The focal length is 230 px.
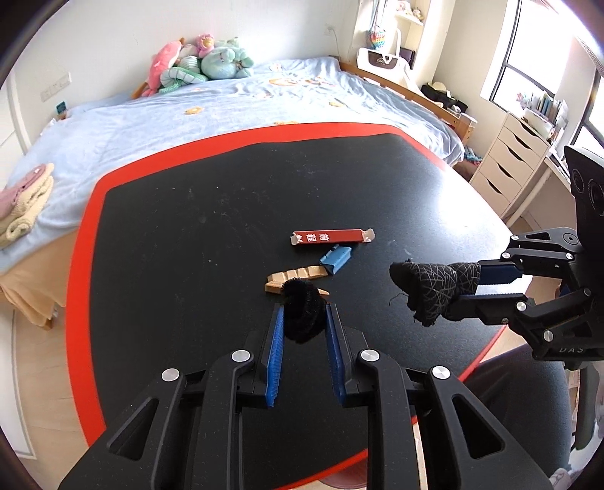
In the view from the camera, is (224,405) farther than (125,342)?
No

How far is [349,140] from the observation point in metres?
0.421

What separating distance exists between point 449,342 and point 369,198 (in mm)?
221

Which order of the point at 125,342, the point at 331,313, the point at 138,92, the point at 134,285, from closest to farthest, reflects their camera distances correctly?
1. the point at 331,313
2. the point at 125,342
3. the point at 134,285
4. the point at 138,92

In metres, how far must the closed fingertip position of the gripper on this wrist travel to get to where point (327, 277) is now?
0.110

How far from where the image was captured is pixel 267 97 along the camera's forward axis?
2.376ft

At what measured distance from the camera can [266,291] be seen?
0.714 ft

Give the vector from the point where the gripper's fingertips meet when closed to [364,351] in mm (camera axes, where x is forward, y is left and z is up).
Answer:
(-52, -22, -1)

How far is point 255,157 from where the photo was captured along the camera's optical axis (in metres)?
0.348

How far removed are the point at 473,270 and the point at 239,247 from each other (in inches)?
8.64

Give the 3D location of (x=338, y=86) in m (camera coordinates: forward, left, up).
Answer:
(0.960, -0.173, 0.877)

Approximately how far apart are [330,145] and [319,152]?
0.042 meters

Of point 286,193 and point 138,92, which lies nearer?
point 286,193

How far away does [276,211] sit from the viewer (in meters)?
0.283

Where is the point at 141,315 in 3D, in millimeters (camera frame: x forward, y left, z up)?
(185, 163, -60)

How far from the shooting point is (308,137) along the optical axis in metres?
0.407

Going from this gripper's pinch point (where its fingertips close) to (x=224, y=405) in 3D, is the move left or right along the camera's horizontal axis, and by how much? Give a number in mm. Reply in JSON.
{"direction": "left", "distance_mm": 23}

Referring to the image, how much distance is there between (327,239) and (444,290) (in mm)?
148

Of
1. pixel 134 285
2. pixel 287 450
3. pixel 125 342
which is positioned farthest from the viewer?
pixel 134 285

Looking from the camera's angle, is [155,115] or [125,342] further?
[155,115]

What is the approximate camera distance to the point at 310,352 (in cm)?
19.1

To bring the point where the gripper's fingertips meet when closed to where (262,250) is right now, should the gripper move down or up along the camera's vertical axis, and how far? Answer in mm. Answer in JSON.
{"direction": "up", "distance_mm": 41}

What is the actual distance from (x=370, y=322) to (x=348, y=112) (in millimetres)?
753

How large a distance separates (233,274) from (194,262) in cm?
4.7

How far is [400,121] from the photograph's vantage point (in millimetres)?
692

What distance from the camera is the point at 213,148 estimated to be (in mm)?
359

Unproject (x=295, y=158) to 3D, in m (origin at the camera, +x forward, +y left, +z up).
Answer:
(0.359, 0.016, 0.160)
